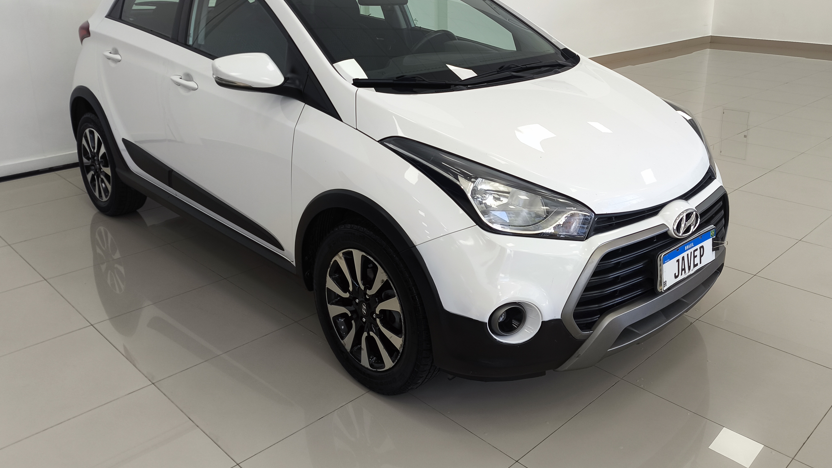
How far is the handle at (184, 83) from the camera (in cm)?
297.4
